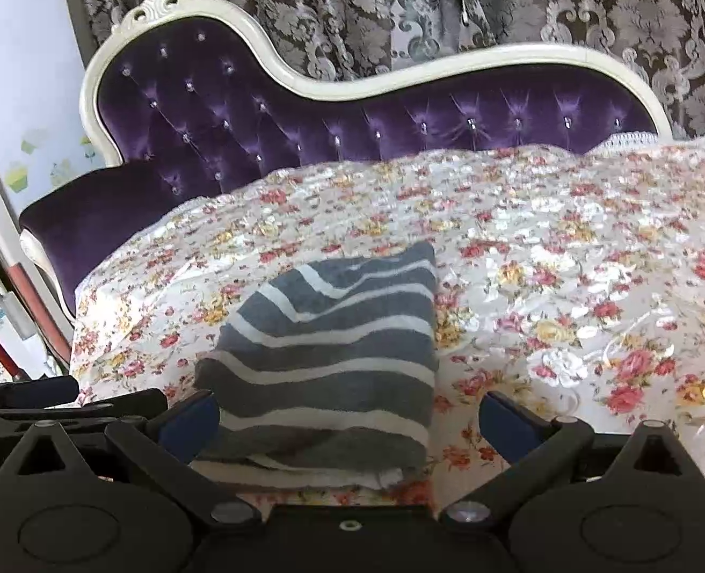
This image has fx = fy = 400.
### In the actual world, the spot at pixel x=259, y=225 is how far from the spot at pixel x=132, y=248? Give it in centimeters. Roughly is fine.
approx 29 centimeters

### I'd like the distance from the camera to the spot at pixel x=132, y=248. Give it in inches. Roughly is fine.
I'd estimate 26 inches.

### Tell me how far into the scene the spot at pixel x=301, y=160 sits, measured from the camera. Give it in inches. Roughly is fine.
I'd say 33 inches.

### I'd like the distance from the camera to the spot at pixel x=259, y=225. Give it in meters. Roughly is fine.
The spot at pixel x=259, y=225 sits about 0.55 meters away.

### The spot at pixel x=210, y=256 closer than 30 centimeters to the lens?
Nope.

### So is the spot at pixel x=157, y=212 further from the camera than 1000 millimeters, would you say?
Nope.

